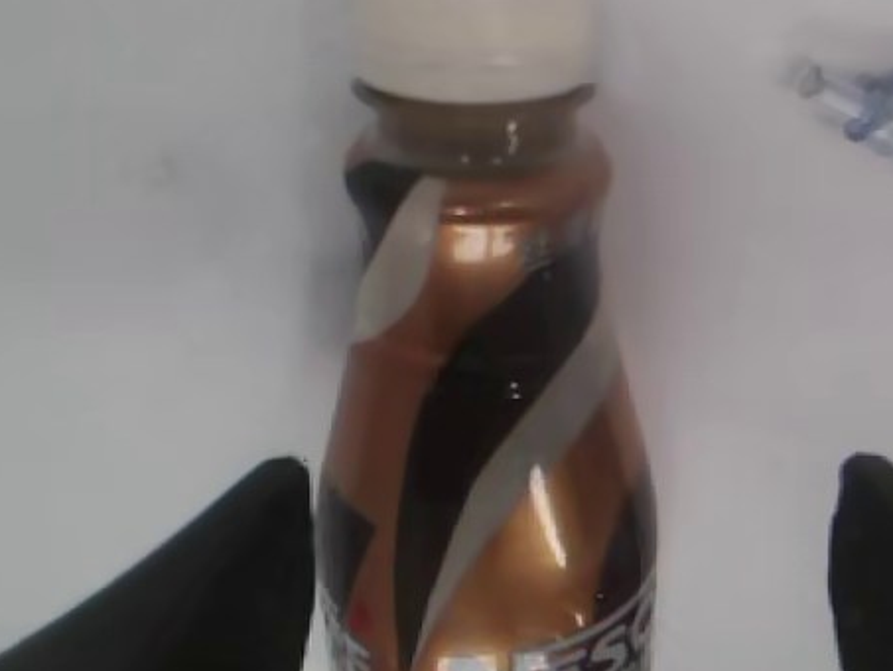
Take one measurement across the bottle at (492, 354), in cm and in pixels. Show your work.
Real size ≈ 3.9 cm
Opposite edges: (349, 354), (618, 354)
Apparent size = 618 - 349 = 269 px
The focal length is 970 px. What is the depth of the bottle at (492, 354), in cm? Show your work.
Depth = focal length * real size / apparent size = 970 * 3.9 / 269 = 14.1 cm
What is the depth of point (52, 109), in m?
0.154
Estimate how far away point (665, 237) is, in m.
0.175
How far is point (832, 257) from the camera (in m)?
0.180
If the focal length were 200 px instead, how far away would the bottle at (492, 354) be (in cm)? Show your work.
Depth = focal length * real size / apparent size = 200 * 3.9 / 269 = 2.9 cm
